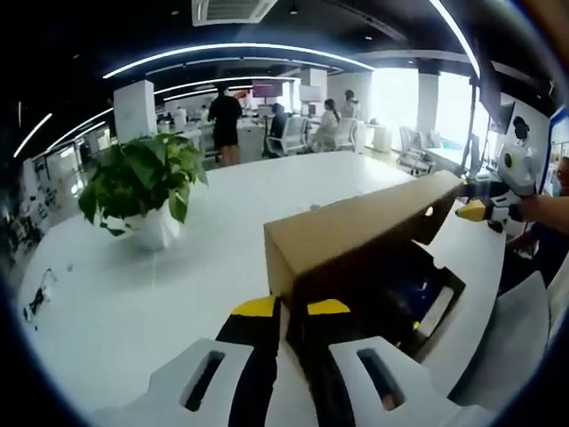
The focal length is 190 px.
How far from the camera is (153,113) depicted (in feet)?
12.167

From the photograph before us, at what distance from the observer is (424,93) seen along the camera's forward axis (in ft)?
10.630

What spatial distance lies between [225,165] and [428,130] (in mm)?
4778

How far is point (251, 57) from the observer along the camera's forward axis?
148.16 inches

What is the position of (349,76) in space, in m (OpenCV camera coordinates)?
(1.967, -4.550, 4.923)

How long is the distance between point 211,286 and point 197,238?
0.579 feet

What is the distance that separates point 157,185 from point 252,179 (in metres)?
0.493

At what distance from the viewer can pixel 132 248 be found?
0.404 m

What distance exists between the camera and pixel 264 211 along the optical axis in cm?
58.0

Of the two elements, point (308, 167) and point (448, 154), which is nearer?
point (308, 167)

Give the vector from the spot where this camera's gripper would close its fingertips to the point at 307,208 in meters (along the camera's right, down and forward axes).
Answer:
(0.052, -0.061, 0.471)

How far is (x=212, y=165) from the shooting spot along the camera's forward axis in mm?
2891

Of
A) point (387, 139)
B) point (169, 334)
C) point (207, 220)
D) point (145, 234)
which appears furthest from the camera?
point (387, 139)

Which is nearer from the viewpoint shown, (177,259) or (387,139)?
(177,259)

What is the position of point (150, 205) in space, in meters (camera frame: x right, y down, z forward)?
(-0.314, -0.016, 0.334)

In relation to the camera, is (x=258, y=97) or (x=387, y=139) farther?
(x=387, y=139)

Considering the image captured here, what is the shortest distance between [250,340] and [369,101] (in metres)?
6.207

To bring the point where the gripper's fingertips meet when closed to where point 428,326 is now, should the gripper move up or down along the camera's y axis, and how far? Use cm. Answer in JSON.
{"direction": "down", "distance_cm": 11.9}

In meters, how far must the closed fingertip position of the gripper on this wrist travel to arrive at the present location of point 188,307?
0.284

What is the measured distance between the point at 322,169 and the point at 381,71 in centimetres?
562.5

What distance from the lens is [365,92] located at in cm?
466.1

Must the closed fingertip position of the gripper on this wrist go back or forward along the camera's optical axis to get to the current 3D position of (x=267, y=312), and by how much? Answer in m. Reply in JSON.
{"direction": "back", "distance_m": 0.040}

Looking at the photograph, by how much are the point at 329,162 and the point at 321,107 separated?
3.334 m

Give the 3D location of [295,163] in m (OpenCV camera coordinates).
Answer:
(0.023, -0.266, 1.005)

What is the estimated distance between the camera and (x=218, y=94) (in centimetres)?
217.2

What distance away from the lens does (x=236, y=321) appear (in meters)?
0.075

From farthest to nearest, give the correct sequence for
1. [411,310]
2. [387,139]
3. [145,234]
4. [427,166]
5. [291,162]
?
[387,139]
[427,166]
[291,162]
[145,234]
[411,310]
